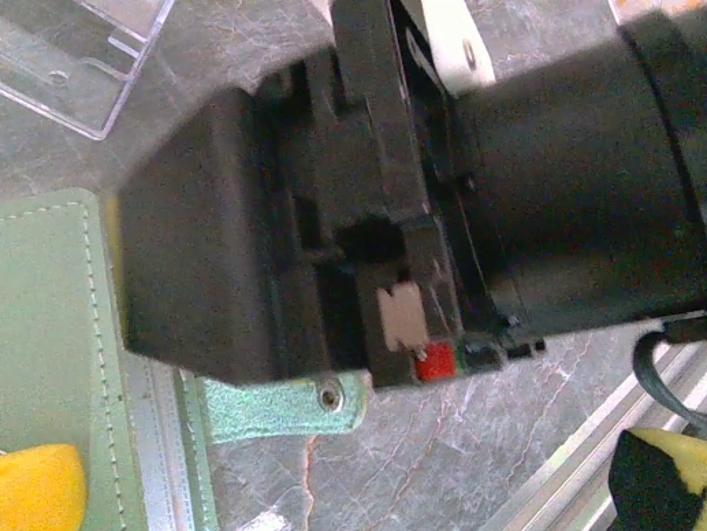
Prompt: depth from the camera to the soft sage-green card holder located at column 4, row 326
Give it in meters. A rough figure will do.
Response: 0.10 meters

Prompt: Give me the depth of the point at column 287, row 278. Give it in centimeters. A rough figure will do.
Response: 10 centimeters

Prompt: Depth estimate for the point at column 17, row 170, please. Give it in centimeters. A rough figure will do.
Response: 15 centimeters

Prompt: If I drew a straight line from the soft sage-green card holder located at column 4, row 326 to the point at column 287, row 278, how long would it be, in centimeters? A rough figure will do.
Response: 6 centimeters

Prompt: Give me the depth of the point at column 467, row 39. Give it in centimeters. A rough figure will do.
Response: 12 centimeters

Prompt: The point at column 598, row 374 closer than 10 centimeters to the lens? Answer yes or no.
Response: no

